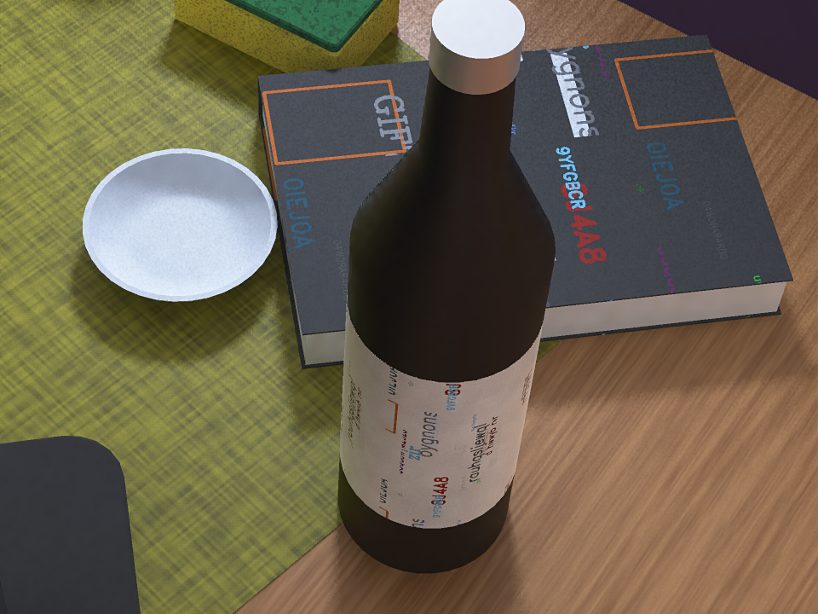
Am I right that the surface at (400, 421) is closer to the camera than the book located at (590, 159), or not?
Yes.

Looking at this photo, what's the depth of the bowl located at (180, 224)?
About 953 mm.

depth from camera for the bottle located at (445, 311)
About 700 mm.

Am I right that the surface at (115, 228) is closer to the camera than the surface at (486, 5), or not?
No.

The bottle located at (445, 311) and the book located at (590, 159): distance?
About 280 mm.

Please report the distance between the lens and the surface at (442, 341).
About 711 mm.

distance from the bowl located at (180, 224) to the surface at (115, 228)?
About 31 mm.

